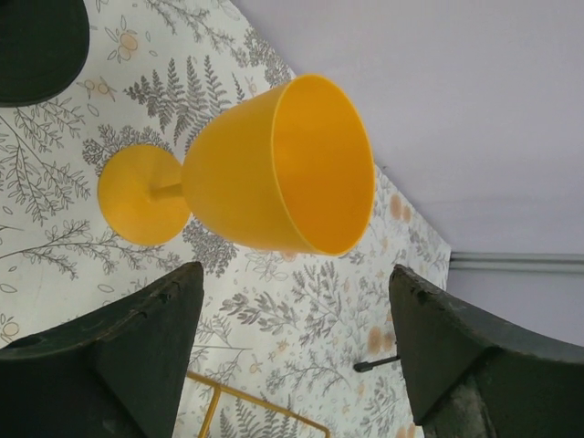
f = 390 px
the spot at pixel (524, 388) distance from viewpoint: 59 millimeters.
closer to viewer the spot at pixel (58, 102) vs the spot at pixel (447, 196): The spot at pixel (58, 102).
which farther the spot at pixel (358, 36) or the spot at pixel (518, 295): The spot at pixel (518, 295).
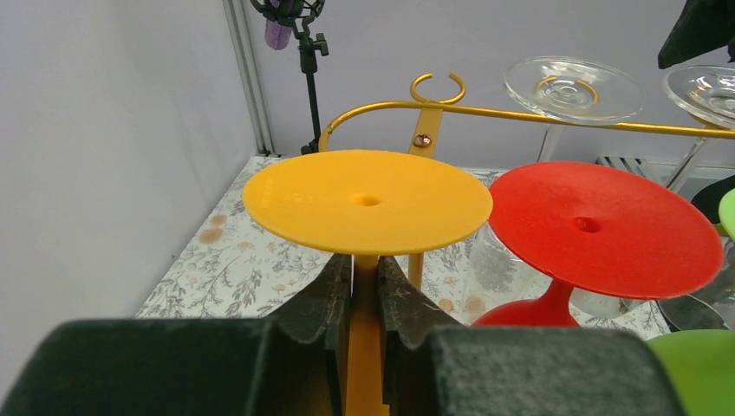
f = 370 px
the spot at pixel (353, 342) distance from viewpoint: 113 millimeters.
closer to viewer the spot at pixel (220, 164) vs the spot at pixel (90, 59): The spot at pixel (90, 59).
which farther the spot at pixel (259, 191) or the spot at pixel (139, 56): The spot at pixel (139, 56).
